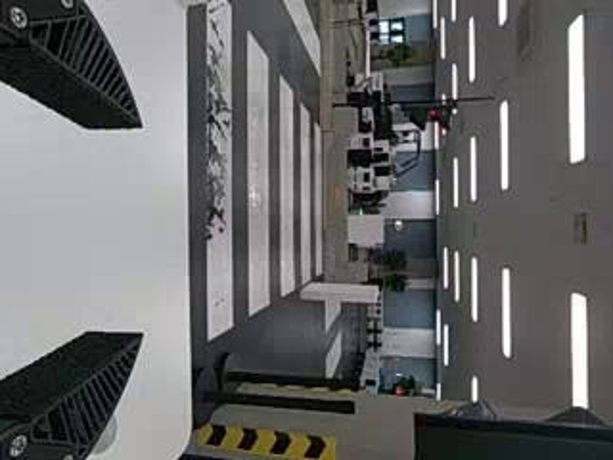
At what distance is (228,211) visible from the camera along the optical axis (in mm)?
2857

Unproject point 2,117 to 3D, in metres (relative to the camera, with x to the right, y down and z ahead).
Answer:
(-0.286, -0.106, 0.376)

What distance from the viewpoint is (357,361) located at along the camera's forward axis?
11.73 m

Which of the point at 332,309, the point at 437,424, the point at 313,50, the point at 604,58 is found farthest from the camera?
the point at 332,309

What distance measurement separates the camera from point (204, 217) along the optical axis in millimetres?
2475

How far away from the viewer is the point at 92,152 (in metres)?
0.49

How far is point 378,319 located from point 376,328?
314mm

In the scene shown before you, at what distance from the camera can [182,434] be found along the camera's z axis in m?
0.70

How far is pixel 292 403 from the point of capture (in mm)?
2246

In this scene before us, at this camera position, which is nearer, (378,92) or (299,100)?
(299,100)

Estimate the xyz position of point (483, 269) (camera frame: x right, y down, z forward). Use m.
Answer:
(3.160, 0.703, 7.574)

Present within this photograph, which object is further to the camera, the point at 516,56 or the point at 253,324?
the point at 516,56

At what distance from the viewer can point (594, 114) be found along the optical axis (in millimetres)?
3450

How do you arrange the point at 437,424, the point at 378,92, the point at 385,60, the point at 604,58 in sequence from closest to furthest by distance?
the point at 437,424, the point at 604,58, the point at 378,92, the point at 385,60

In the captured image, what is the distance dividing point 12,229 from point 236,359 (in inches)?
106.60

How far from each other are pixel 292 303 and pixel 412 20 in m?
10.15

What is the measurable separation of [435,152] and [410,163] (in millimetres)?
712

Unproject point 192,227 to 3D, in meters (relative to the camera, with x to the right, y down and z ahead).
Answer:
(-0.646, -0.016, 2.328)

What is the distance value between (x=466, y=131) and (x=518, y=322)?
483.2 centimetres

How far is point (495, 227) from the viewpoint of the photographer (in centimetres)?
673.2

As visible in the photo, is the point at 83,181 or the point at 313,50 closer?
the point at 83,181

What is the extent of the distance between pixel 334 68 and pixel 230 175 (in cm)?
507.1

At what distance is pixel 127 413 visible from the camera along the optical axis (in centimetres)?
55.3
